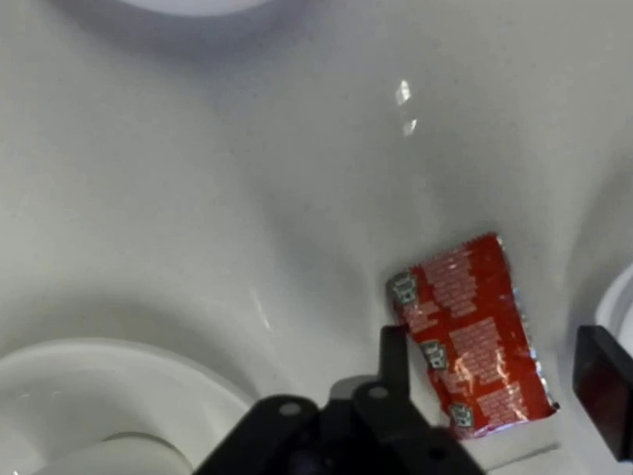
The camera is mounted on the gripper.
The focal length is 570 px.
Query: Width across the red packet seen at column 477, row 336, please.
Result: 31 mm or so.
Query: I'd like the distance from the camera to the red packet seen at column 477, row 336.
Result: That's 167 mm.
